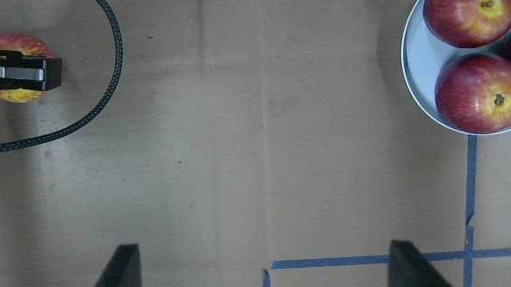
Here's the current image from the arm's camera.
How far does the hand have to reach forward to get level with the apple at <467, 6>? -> 216 millimetres
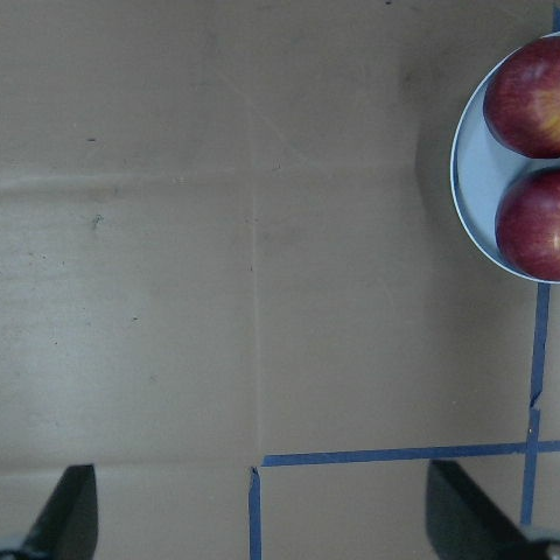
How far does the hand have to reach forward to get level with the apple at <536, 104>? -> 194 millimetres
